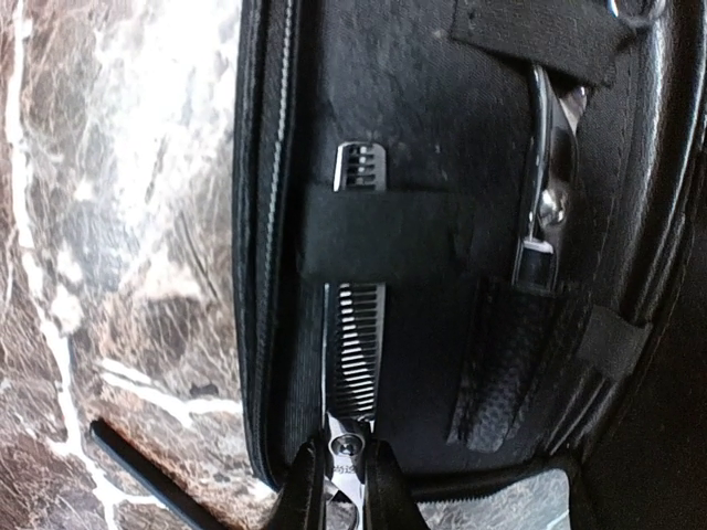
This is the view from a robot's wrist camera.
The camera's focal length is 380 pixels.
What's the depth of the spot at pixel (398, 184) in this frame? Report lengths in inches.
2.8 in
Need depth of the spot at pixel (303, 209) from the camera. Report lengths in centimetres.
7.1 cm
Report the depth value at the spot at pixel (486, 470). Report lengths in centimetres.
11.0 cm
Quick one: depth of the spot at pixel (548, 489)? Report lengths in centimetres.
13.4 cm
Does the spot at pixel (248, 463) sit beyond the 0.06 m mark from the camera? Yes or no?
yes
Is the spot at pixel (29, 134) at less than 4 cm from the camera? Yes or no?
no
